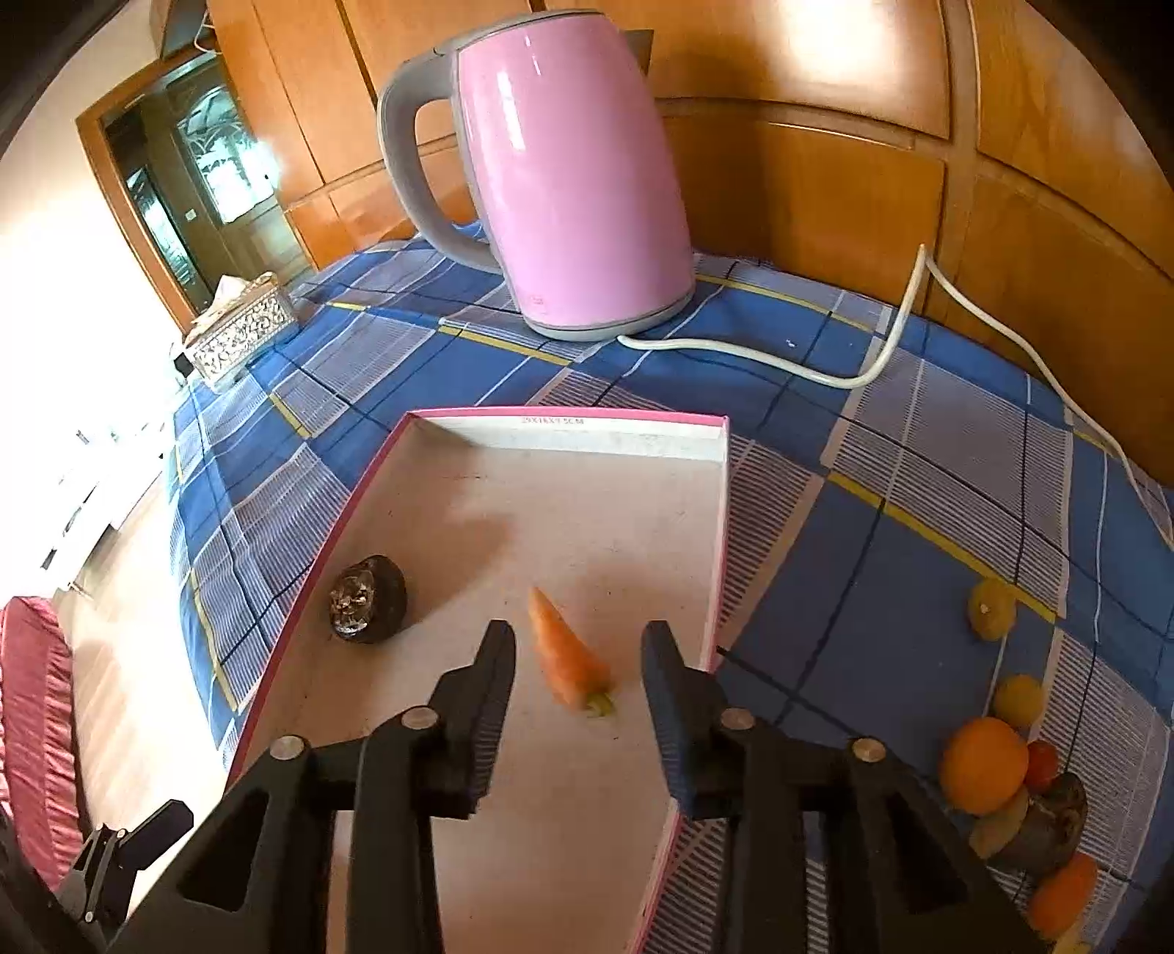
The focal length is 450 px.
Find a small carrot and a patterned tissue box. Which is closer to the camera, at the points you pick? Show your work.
Small carrot: pixel (569, 657), depth ≈ 16.4 cm
Patterned tissue box: pixel (239, 338), depth ≈ 45.3 cm
Comparison: 16.4 < 45.3
Closer to the camera: small carrot
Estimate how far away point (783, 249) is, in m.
0.324
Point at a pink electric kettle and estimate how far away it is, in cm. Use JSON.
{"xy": [573, 169], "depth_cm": 21.0}
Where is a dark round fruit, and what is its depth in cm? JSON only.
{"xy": [367, 600], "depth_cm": 18.4}
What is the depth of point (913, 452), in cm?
20.0
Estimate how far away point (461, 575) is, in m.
0.209
